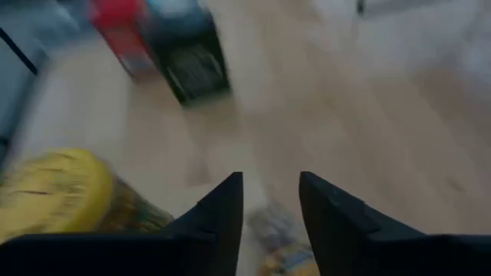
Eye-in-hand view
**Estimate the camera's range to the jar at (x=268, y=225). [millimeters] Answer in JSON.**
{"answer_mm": 199}

